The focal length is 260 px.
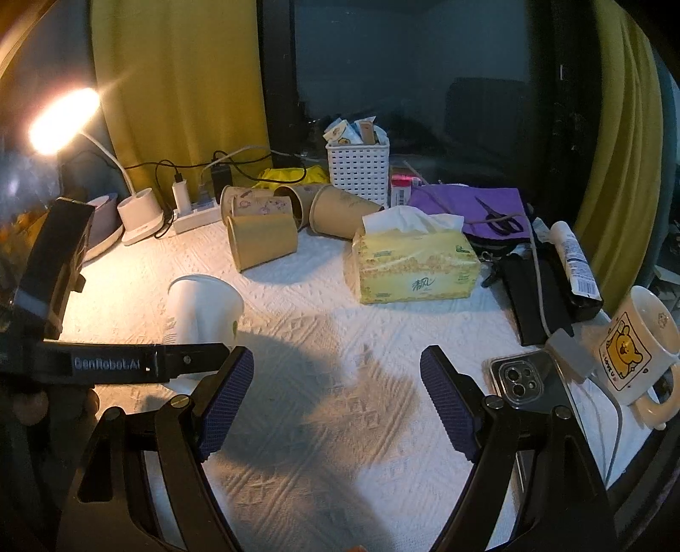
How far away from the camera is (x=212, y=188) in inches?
17.31

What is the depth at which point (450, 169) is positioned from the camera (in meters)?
0.67

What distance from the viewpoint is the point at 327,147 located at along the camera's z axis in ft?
1.23

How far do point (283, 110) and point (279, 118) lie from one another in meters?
0.02

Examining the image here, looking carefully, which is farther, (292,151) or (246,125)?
(292,151)

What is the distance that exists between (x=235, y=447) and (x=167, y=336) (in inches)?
3.65

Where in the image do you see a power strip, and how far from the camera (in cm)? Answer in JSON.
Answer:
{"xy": [194, 217], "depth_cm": 41.7}

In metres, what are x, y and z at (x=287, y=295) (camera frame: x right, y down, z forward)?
(-0.053, 0.019, 0.276)

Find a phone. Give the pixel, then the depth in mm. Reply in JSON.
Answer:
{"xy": [526, 382], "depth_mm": 156}

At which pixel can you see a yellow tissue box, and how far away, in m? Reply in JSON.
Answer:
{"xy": [415, 265], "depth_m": 0.232}

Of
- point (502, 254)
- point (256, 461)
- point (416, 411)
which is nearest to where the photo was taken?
point (256, 461)

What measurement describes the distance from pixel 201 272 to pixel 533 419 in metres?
0.36

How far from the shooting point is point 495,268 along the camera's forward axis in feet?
0.86

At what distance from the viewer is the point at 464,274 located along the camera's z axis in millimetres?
228

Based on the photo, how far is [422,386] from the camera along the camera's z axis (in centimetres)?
18.3

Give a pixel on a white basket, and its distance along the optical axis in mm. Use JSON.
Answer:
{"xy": [359, 172], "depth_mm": 393}

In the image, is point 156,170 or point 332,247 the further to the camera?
point 156,170

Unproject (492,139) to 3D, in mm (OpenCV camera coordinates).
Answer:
(491, -439, 634)

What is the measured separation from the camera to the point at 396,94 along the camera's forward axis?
0.50 metres

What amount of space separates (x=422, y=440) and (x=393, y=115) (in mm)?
635

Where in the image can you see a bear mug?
(637,353)

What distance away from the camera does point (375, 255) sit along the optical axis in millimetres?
238
